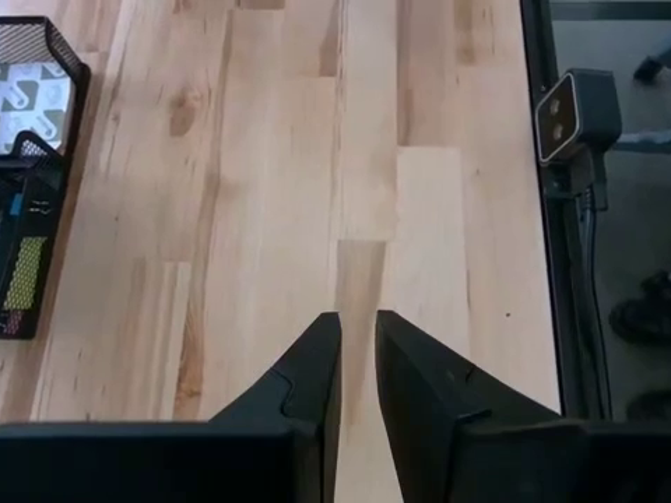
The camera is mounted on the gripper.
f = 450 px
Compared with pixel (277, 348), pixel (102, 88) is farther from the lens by 59 millimetres.
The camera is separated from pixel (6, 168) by 274 millimetres.
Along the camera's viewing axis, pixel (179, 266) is 294 millimetres out.
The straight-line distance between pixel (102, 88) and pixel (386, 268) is 252 millimetres.
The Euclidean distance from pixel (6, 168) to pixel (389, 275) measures 249 millimetres.
